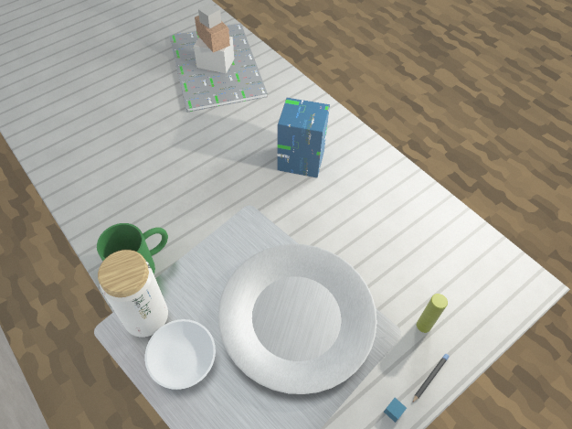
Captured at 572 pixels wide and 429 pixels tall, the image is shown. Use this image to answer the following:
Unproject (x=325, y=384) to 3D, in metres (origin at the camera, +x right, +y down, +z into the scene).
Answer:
(0.054, 0.232, 0.699)

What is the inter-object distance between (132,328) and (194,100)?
50.3 centimetres

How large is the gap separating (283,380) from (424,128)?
5.925 ft

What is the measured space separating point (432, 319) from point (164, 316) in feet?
1.27

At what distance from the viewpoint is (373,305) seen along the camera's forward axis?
76.3 cm

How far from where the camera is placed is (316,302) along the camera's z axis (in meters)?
0.78

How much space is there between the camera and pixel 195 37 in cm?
113.7

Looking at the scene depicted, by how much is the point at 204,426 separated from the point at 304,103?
527 mm

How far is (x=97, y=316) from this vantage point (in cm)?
175.1

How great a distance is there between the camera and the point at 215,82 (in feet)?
3.45

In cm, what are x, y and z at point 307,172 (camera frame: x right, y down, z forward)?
(3.9, -7.7, 91.7)

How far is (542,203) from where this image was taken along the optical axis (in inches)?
81.15

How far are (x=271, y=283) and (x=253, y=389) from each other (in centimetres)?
16.4

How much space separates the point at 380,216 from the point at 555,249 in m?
1.36

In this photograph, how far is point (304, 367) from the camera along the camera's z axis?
0.72 meters

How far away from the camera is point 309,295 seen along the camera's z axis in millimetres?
789

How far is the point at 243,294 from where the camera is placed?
78.0 centimetres

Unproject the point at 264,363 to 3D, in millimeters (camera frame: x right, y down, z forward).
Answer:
(-31, 212, 722)
